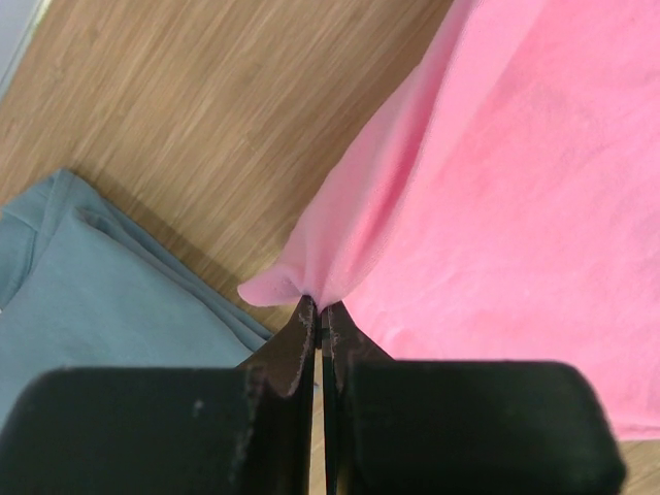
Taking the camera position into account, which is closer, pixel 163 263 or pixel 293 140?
pixel 293 140

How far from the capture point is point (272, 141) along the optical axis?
25.4 centimetres

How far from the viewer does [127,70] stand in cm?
25.1

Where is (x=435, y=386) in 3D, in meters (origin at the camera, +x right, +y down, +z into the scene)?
(0.009, 0.011, 0.033)

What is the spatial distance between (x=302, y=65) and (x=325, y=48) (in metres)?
0.02

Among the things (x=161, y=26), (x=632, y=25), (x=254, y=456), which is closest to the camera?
(x=254, y=456)

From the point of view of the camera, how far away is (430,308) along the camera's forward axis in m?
0.28

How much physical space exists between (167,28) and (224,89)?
48 millimetres

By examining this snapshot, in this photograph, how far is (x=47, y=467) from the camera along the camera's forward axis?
0.03 m

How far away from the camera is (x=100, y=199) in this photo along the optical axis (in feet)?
0.88

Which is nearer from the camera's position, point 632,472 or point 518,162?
point 518,162

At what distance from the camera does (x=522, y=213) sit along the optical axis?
0.813 feet

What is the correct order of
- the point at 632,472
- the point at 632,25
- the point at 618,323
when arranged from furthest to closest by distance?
the point at 632,472
the point at 618,323
the point at 632,25

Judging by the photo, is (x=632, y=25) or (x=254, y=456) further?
(x=632, y=25)

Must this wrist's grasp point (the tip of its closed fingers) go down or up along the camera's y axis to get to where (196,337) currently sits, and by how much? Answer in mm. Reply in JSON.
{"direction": "down", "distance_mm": 37}

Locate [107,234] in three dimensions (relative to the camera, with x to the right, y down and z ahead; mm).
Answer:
(-144, -10, 260)

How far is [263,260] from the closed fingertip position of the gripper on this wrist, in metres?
0.14

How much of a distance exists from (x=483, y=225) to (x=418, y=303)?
67mm

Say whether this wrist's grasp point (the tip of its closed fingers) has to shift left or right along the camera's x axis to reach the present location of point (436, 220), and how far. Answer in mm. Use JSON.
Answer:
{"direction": "right", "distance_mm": 70}

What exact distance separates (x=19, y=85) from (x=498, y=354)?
0.37 metres

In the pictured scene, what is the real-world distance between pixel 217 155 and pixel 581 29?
0.722 ft

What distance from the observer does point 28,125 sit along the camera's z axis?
0.887 ft

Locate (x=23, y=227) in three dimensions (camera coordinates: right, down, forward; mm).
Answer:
(-206, -15, 268)

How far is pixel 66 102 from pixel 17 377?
180 mm

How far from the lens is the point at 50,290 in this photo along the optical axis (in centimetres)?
24.6

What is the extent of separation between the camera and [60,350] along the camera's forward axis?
25.1cm

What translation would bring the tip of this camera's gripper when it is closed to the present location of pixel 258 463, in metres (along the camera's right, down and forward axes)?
(-0.003, 0.001, -0.113)
